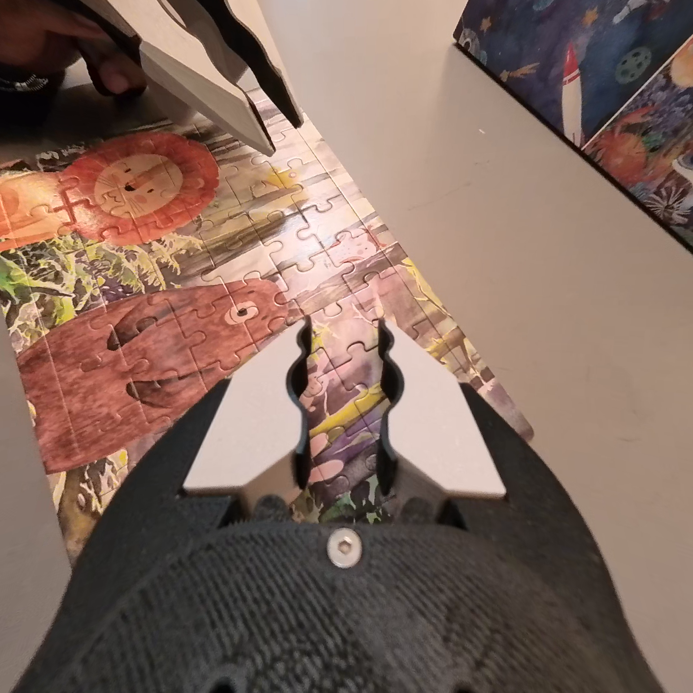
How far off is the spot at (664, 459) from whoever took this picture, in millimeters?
approximately 152 mm
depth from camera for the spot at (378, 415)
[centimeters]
approximately 15.2 cm
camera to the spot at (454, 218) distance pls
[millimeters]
approximately 195 mm
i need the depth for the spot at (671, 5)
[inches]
approximately 6.5 in
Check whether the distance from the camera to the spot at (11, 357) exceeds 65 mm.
yes
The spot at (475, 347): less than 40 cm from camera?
yes
